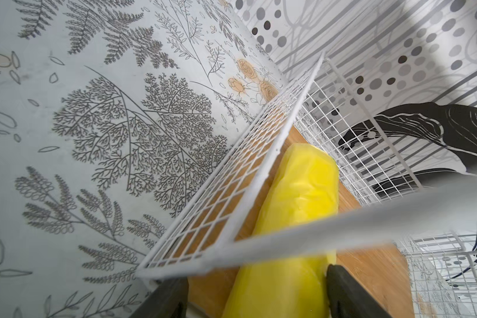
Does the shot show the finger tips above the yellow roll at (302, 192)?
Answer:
No.
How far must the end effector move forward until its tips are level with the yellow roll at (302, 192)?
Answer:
Roughly 3.6 cm ahead of the tips.
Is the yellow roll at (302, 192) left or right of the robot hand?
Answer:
Easy: right.
